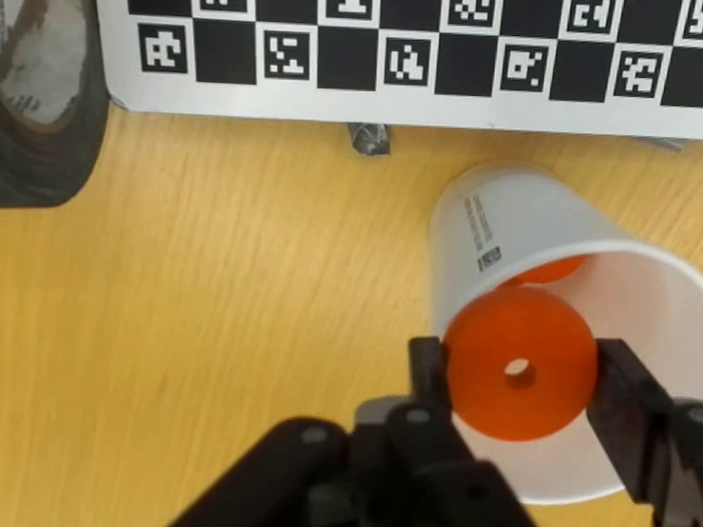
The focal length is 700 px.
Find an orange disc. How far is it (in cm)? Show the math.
Position in the image: (521, 322)
Edge pixels: (514, 282), (529, 440)
Size in the image = sqrt((529 - 514)^2 + (440 - 282)^2) = 159 px
True size ≈ 3.8 cm
Depth = focal length * true size / size in the image = 700 * 3.8 / 159 = 16.7 cm
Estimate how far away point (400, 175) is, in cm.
27.2
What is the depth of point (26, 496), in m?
0.344
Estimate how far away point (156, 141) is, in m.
0.260
